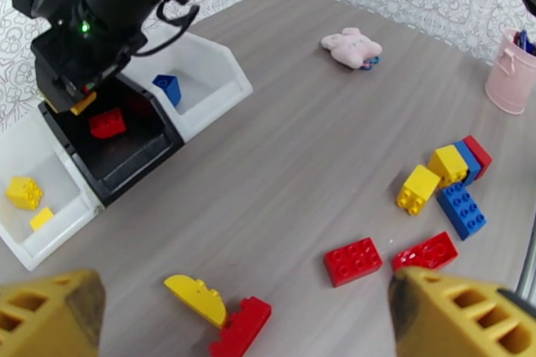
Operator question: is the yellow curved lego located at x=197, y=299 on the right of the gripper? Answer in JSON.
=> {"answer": false}
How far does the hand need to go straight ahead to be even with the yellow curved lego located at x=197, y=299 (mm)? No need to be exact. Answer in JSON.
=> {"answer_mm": 100}
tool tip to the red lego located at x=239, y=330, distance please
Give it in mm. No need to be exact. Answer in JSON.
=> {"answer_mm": 174}
